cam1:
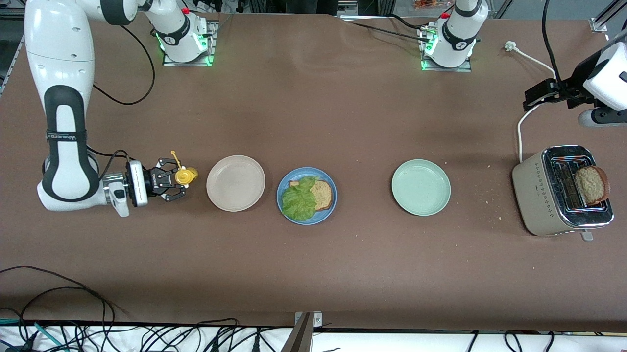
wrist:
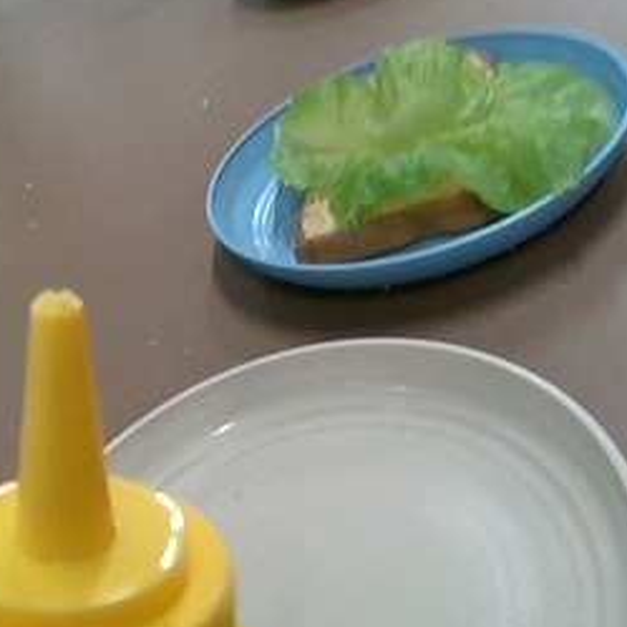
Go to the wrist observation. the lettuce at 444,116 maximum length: 15.5 cm
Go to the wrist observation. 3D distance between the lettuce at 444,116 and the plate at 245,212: 10.3 cm
